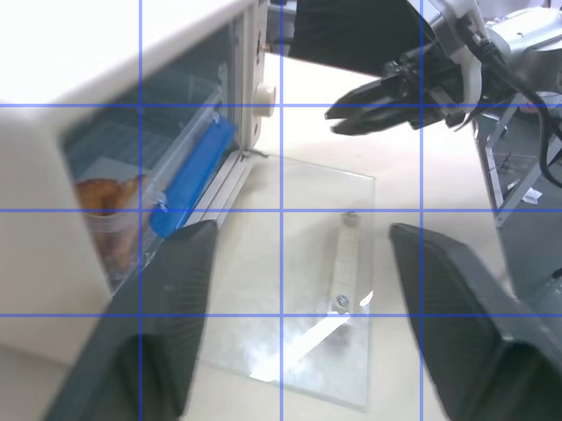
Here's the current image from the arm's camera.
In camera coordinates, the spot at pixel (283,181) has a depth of 38.3 cm.
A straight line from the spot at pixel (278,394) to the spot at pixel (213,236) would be 16.4 cm long.
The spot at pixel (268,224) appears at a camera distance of 33.0 cm.
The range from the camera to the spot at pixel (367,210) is 35.7 cm.
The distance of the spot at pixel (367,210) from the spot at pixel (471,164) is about 20.3 cm.
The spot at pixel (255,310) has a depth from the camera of 26.1 cm.
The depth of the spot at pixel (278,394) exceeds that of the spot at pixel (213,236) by 12.1 cm.
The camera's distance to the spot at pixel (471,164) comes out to 45.7 cm.
